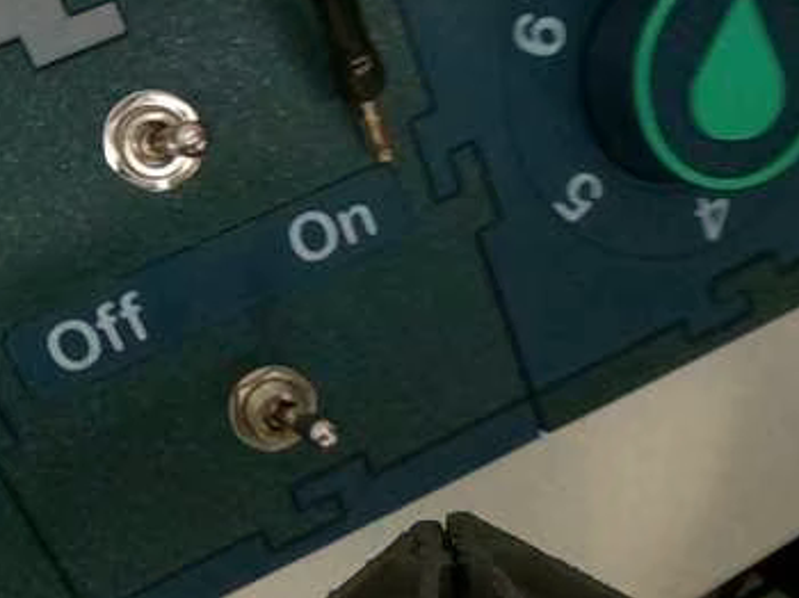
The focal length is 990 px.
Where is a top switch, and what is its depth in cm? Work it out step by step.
Location: (156, 140)
Opposite edges: (103, 124), (203, 157)
Size in pixels = √((203 − 103)² + (157 − 124)²) = 105 px
Actual size ≈ 1.7 cm
Distance from the camera = focal length × actual size / size in pixels = 990 × 1.7 / 105 = 16.0 cm
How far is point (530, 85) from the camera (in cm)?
18.8
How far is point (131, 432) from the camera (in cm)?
18.5
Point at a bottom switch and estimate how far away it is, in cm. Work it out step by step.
Location: (281, 407)
Opposite edges: (229, 409), (318, 409)
Size in pixels = 318 − 229 = 89 px
Actual size ≈ 1.7 cm
Distance from the camera = focal length × actual size / size in pixels = 990 × 1.7 / 89 = 18.9 cm
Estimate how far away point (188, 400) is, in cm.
18.6
